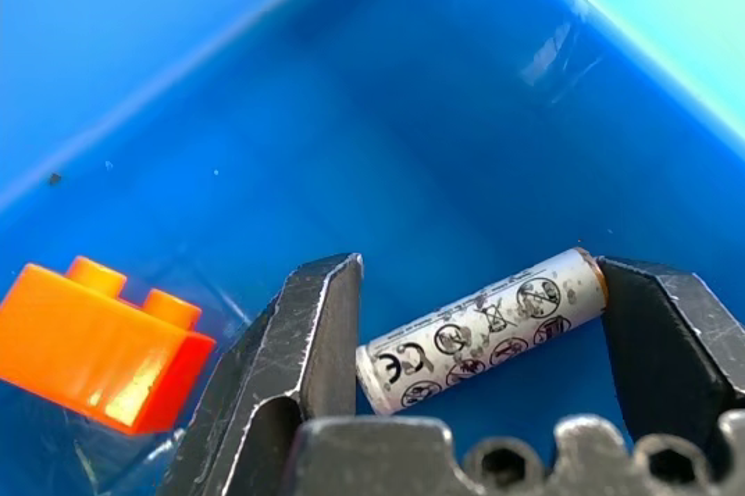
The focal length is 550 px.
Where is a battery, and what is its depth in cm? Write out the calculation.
Pixel: (480, 328)
Edge pixels: (363, 386), (600, 273)
Apparent size = √((600 - 363)² + (386 - 273)²) = 263 px
True size ≈ 5.0 cm
Distance from the camera = focal length × true size / apparent size = 550 × 5.0 / 263 = 10.5 cm
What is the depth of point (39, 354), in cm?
8.8
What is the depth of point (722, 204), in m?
0.112
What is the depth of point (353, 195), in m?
0.118
